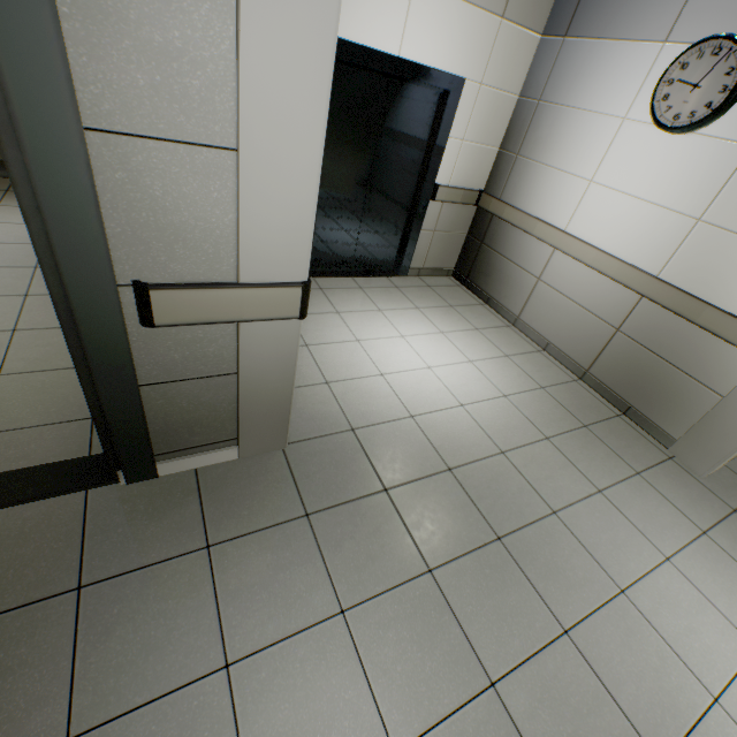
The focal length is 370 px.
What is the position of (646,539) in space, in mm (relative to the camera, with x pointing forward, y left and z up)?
(2371, -1789, -1100)

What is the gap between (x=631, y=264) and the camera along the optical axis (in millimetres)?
3213

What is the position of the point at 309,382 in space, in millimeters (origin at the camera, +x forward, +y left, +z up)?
(2850, 459, -111)

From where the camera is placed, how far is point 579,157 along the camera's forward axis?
11.5 ft

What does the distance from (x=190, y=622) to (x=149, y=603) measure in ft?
0.64

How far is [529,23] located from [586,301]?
275 cm

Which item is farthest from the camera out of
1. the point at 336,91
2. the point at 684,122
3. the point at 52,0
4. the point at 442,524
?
the point at 336,91

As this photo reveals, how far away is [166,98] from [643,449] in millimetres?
3819

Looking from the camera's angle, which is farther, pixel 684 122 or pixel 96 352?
pixel 684 122

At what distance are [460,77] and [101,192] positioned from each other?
376 centimetres

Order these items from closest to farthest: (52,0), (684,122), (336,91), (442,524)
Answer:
(52,0)
(442,524)
(684,122)
(336,91)

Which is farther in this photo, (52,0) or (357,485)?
(357,485)

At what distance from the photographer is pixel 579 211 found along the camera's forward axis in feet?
11.7

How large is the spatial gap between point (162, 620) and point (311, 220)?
5.73 feet

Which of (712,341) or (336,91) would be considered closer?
(712,341)

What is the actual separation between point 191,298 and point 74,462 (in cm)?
125

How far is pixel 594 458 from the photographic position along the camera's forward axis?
9.41ft

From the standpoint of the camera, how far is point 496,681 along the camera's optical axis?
161 centimetres

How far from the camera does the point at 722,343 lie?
9.10 feet

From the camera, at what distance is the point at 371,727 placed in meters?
1.41

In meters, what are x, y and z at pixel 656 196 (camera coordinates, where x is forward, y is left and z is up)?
(3.02, -2.36, 1.41)

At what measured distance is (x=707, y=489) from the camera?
287 centimetres

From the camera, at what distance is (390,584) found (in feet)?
5.98
